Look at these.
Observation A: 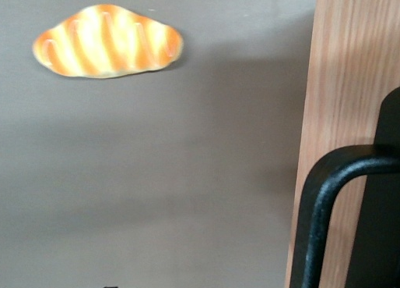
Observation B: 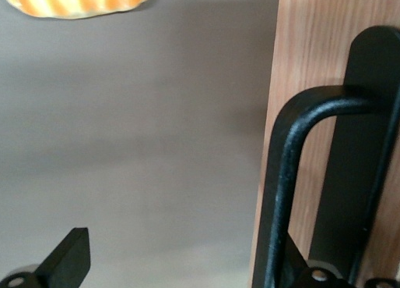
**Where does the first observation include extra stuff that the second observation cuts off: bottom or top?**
Top

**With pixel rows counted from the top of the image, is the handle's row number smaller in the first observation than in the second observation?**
No

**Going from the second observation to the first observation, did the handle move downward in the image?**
Yes

